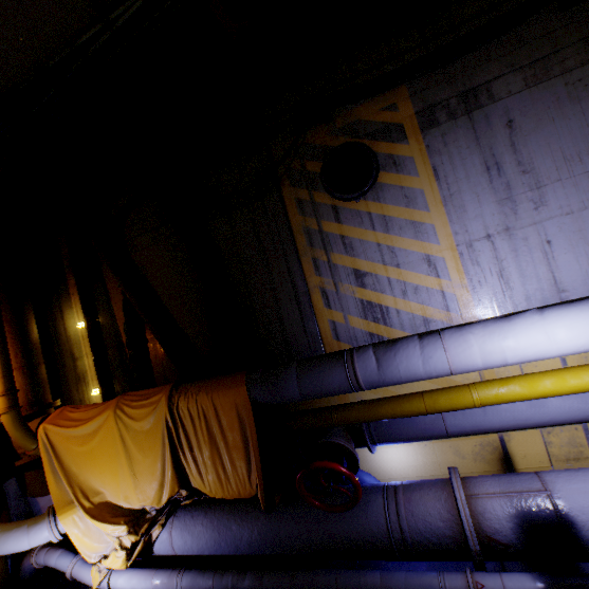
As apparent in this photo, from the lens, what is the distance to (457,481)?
359cm

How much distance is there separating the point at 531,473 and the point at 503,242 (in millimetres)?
2606

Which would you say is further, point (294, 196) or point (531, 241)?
point (294, 196)

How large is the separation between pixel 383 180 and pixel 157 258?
160 inches

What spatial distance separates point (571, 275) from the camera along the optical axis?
412 centimetres

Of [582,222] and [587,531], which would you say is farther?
[582,222]

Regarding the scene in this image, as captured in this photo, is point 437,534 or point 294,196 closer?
point 437,534

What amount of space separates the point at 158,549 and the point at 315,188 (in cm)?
558

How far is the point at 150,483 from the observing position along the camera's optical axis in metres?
4.59

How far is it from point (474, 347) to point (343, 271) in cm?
211

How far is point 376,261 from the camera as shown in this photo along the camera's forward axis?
483 centimetres

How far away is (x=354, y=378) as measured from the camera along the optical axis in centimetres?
375

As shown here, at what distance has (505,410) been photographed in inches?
147

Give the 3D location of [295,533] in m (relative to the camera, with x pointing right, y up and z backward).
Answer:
(0.01, -2.80, -3.97)

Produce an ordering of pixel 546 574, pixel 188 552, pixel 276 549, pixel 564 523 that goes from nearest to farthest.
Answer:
pixel 546 574 < pixel 564 523 < pixel 276 549 < pixel 188 552

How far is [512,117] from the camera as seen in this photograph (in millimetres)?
4268

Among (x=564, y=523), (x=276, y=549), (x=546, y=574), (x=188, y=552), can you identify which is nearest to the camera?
(x=546, y=574)

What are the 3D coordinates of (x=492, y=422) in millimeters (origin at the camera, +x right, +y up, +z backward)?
(2146, -1393, -3772)

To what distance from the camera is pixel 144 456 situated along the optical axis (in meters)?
4.64

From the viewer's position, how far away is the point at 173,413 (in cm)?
450

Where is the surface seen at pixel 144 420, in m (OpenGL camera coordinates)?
(-2.10, -1.75, -4.64)

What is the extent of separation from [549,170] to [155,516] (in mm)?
6773

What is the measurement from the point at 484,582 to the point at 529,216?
3.86m
